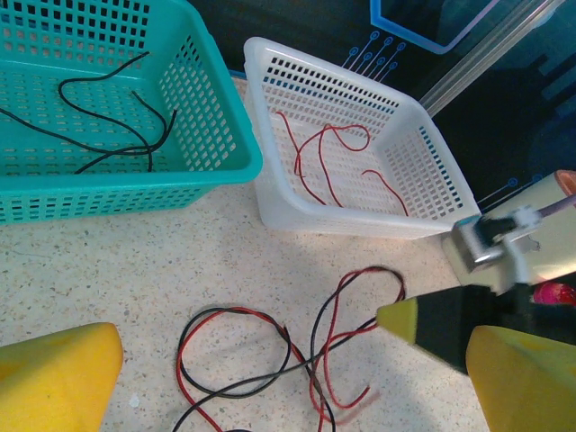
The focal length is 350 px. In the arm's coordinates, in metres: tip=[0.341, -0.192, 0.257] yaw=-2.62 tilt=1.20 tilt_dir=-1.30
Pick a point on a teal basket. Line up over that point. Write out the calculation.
Teal basket: pixel (57, 40)
Going straight down, the gripper lands at: (124, 429)
Gap right in the image ~ -0.174 m
Gap up in the image ~ 0.346 m
Image right, in the arm's axes = (cos(yaw), sin(yaw)) = (cos(-2.62), sin(-2.62)) = (-0.867, -0.498)
Image up, in the arm's axes = (-sin(yaw), cos(yaw)) = (0.498, -0.867)
Move = gap right * image right + gap up * image up = -0.174 * (-0.867, -0.498) + 0.346 * (0.498, -0.867) = (0.323, -0.213) m
Target = tip + move = (0.341, -0.192) + (0.323, -0.213) = (0.664, -0.405) m
Length of the move = sqrt(0.323**2 + (-0.213)**2) = 0.387 m
Already lined up (within 0.02 m)? 0.387 >= 0.02, so no
